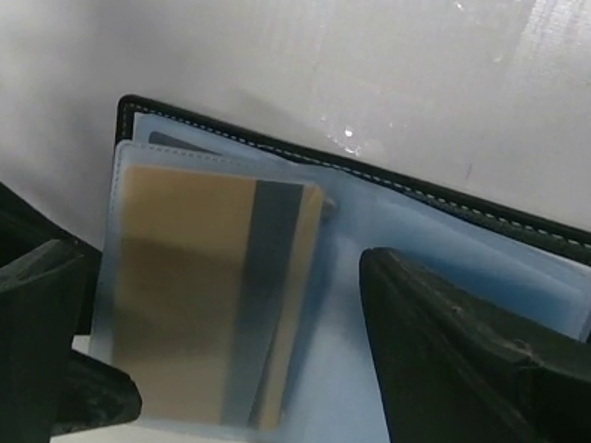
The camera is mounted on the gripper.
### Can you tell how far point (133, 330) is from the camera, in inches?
6.3

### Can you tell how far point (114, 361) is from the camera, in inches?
6.4

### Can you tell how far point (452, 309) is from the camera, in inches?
4.0

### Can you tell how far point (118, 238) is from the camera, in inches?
6.0

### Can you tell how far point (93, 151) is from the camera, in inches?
8.6

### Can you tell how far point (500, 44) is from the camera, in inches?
5.7

